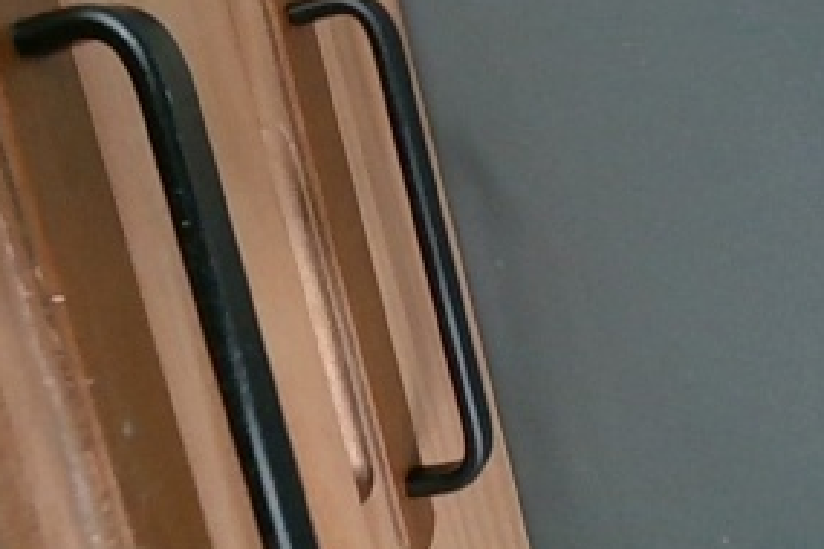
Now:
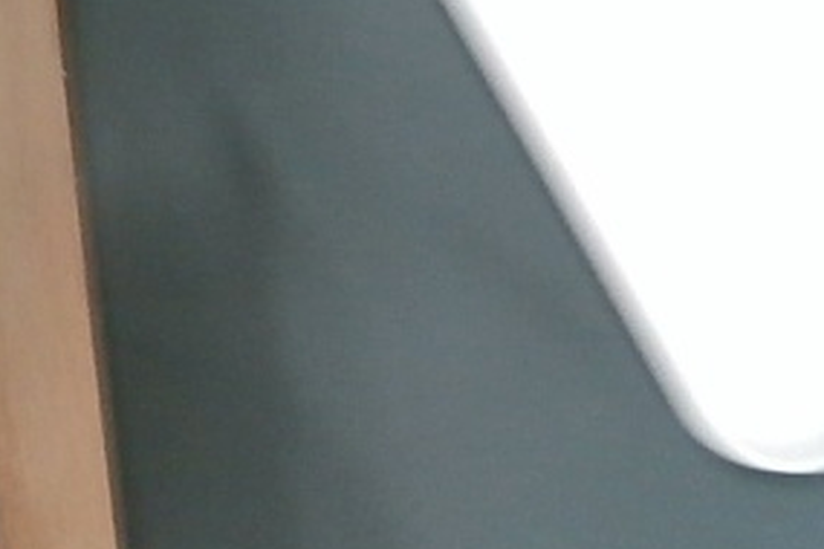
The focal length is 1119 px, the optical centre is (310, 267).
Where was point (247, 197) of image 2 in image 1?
[598, 57]
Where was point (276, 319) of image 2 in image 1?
[636, 165]
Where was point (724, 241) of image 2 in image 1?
out of view
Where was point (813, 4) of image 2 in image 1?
out of view
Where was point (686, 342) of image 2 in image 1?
out of view
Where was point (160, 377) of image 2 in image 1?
[527, 232]
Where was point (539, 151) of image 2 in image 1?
out of view
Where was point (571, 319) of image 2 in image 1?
out of view
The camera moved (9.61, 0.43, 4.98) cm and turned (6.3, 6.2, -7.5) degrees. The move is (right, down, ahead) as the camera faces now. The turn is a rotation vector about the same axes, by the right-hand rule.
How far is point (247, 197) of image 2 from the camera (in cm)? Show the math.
Same point in image 1: (598, 57)
Lens distortion: small
With the camera's turn undone = (598, 57) rotated by (-6.3, -6.2, 7.5) degrees = (485, 215)
Disparity in x = 485 - 247 = 238 px
Pixels from centre = 485 - 310 = 175 px
Depth = (focal length · move right - pixels from centre · move ahead) / disparity = (1119 · 9.61 - 175 · 4.98) / 238 = (10753.59 - 871.5) / 238 = 9882.09 / 238 = 41.5 cm
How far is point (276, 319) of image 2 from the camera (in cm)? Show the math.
Same point in image 1: (636, 165)
Lens distortion: small
With the camera's turn undone = (636, 165) rotated by (-6.3, -6.2, 7.5) degrees = (510, 324)
Disparity in x = 510 - 276 = 234 px
Pixels from centre = 510 - 310 = 200 px
Depth = (focal length · move right - pixels from centre · move ahead) / disparity = (1119 · 9.61 - 200 · 4.98) / 234 = (10753.59 - 996) / 234 = 9757.59 / 234 = 41.7 cm
